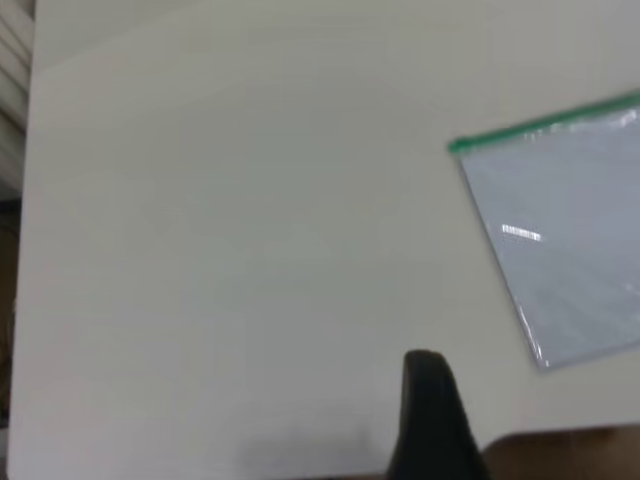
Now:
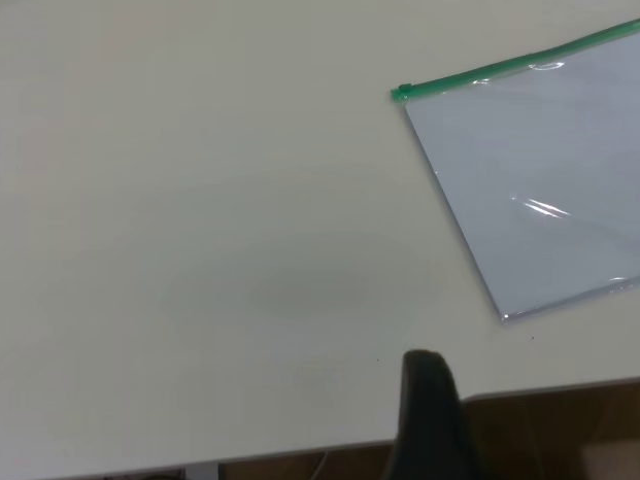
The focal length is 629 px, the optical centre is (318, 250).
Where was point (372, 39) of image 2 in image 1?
[432, 89]
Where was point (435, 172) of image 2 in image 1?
[488, 228]
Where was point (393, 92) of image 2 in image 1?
[450, 146]
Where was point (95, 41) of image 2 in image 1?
[178, 94]
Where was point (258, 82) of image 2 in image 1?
[326, 136]
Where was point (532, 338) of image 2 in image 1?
[567, 386]
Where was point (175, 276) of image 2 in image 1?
[261, 325]
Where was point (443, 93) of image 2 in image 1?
[498, 146]
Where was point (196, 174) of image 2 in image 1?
[274, 229]
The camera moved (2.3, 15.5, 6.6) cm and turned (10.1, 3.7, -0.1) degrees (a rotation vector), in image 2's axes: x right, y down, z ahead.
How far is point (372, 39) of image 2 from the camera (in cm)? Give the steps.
Same point in image 1: (432, 89)
Lens distortion: small
Without the rotation = (432, 89) rotated by (-10.1, -3.7, 0.1) degrees = (388, 204)
Shift in y = 204 - 39 = 165 px
Pixels from centre = 204 - 250 = -46 px
Depth = (focal length * move down - pixels from centre * move ahead) / shift = (629 * 15.5 - (-46) * 6.6) / 165 = (9749.5 - (-303.6)) / 165 = 10053.1 / 165 = 60.9 cm
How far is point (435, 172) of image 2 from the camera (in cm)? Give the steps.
Same point in image 1: (488, 228)
Lens distortion: small
Without the rotation = (488, 228) rotated by (-10.1, -3.7, 0.1) degrees = (446, 339)
Shift in y = 339 - 172 = 167 px
Pixels from centre = 339 - 250 = 89 px
Depth = (focal length * move down - pixels from centre * move ahead) / shift = (629 * 15.5 - 89 * 6.6) / 167 = (9749.5 - 587.4) / 167 = 9162.1 / 167 = 54.9 cm
